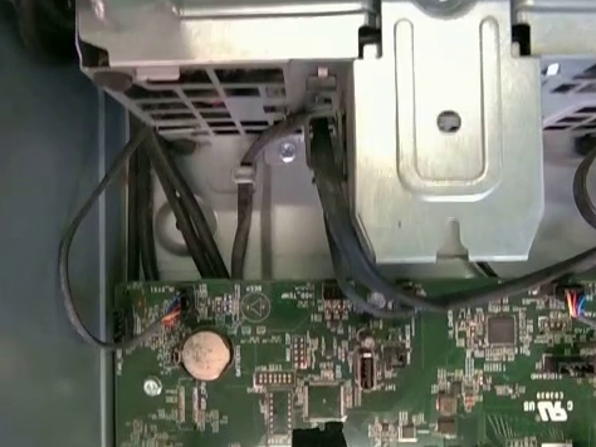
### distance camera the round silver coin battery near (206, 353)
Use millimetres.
The camera is 201 mm from the round silver coin battery near (206, 353).

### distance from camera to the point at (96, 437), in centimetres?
19.4 cm from the camera.

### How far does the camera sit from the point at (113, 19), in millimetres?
It's roughly 133 mm from the lens.

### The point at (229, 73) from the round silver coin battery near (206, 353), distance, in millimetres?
roughly 112 mm

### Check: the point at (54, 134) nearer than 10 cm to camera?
nope

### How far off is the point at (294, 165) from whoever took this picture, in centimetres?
Somewhere near 22.5 cm.

